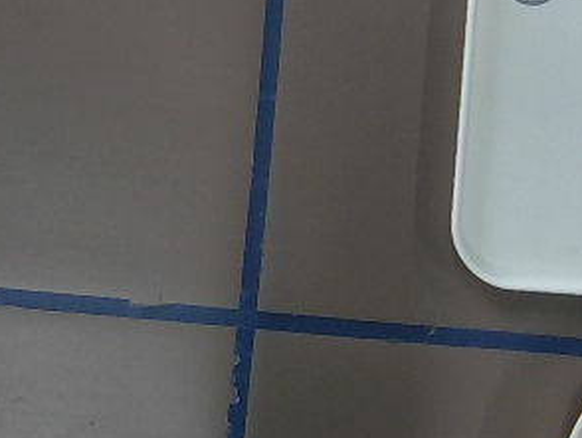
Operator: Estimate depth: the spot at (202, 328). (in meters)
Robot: 0.493 m.
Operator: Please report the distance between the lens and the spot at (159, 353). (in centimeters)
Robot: 49.0 cm.
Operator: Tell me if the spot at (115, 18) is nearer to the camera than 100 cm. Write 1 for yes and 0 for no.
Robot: 1
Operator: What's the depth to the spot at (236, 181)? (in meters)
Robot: 0.495 m.
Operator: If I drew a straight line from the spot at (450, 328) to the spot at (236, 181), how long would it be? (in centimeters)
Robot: 14.0 cm.
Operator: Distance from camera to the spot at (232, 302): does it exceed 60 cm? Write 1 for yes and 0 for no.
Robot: 0
